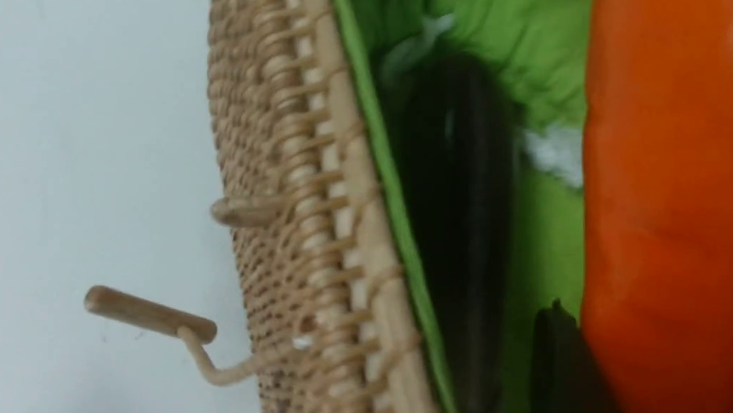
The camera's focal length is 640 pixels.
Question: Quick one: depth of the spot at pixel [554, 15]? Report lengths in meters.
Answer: approx. 0.250 m

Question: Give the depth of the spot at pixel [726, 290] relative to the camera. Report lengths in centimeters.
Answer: approx. 8.4 cm

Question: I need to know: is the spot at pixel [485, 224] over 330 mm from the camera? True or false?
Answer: false

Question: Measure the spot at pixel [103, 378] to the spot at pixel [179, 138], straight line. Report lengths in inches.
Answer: approx. 3.6 in

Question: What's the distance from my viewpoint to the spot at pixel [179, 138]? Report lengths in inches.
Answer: approx. 10.1 in

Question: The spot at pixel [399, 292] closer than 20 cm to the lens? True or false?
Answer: true

